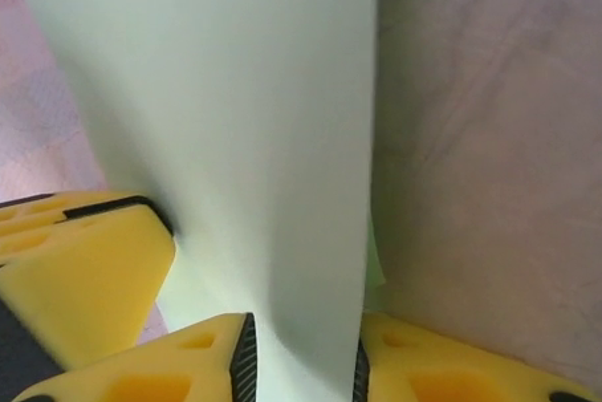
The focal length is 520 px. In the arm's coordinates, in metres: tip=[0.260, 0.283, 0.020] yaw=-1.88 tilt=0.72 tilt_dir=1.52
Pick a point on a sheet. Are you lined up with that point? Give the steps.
Sheet: pixel (231, 61)
Where the gripper would land if it went straight down: (317, 318)
Gap right in the picture ≈ -0.020 m
Gap up in the picture ≈ 0.045 m
Picture right, in the arm's axes = (cos(yaw), sin(yaw)) = (cos(-1.88), sin(-1.88)) = (-0.304, -0.953)
Picture up, in the arm's axes = (-sin(yaw), cos(yaw)) = (0.953, -0.304)
Move = gap right × picture right + gap up × picture up = -0.020 × (-0.304, -0.953) + 0.045 × (0.953, -0.304) = (0.049, 0.005) m
Goal = tip + move = (0.260, 0.283) + (0.049, 0.005) = (0.309, 0.288) m
Length of the move = √(0.049² + 0.005²) = 0.049 m
Lined up (within 0.02 m)? 0.049 ≥ 0.02, so no
